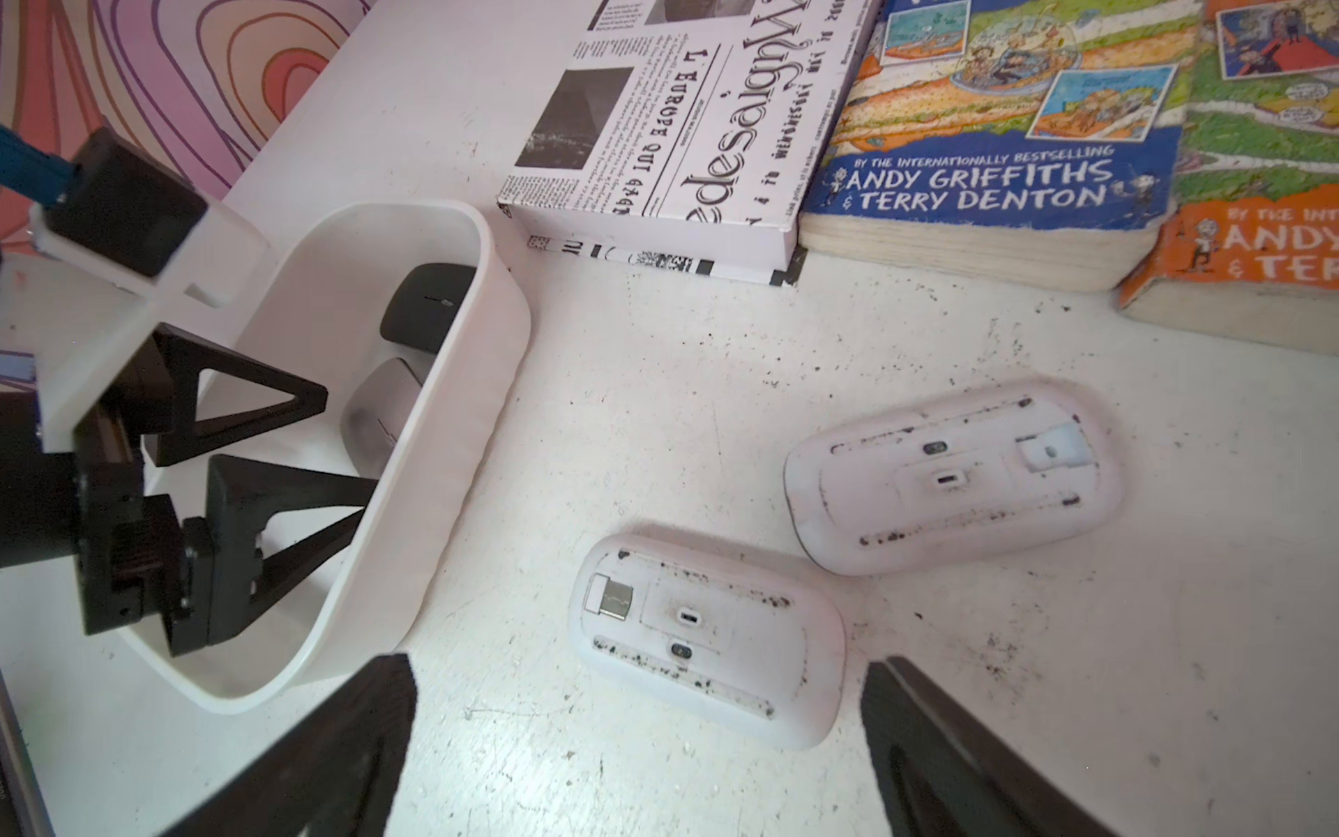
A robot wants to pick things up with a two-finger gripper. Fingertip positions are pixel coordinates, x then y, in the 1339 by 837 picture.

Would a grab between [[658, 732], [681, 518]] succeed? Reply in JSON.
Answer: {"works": true}

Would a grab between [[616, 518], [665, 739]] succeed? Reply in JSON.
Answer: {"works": true}

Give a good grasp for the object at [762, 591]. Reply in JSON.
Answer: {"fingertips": [[677, 739], [722, 531]]}

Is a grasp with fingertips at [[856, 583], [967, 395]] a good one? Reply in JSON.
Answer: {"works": false, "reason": "too_narrow"}

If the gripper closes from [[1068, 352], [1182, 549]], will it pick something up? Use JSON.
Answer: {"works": false, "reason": "slips"}

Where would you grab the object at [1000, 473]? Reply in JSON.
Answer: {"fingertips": [[890, 390], [981, 594]]}

